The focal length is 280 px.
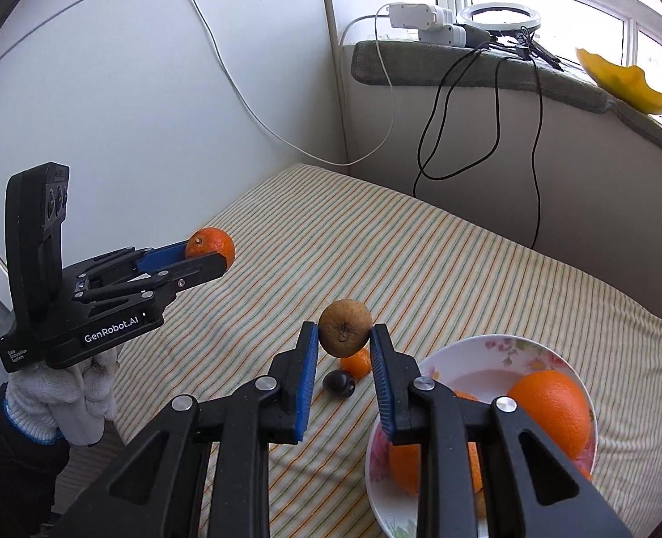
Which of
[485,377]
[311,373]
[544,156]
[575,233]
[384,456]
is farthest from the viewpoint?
[575,233]

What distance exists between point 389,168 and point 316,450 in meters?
0.454

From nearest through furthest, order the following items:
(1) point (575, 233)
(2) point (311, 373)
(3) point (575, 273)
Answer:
(2) point (311, 373) < (3) point (575, 273) < (1) point (575, 233)

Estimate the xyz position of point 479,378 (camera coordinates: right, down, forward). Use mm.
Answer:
(111, 84, 174)

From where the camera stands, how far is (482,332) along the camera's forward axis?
0.696ft

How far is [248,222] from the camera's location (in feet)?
1.186

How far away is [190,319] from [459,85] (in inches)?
18.11

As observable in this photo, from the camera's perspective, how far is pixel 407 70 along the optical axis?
33.7 cm

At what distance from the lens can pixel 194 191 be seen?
34.7 centimetres

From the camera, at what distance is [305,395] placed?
7.6 cm

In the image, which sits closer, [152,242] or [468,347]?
[468,347]

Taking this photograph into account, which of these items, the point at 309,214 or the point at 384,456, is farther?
the point at 309,214

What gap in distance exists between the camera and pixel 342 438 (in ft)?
0.573

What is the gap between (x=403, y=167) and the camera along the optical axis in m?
0.449

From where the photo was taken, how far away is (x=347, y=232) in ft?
1.039

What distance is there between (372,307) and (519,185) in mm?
308

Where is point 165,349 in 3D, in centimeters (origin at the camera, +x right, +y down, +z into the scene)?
(-17.3, 8.5, 24.2)

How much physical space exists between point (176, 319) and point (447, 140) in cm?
44.2

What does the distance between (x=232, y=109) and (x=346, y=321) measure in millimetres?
359

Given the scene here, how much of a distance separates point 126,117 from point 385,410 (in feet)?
1.215

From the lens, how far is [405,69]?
1.107 ft

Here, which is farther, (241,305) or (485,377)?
(241,305)

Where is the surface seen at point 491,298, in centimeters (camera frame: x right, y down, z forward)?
(15.3, 2.9, 23.1)
